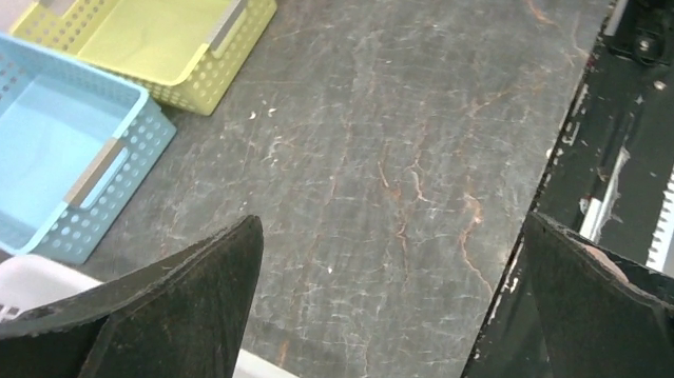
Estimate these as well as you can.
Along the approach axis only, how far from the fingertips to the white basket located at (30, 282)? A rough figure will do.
4 inches.
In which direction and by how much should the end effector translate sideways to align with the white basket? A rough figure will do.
Left 13 inches.
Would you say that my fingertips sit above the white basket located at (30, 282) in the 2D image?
Yes.
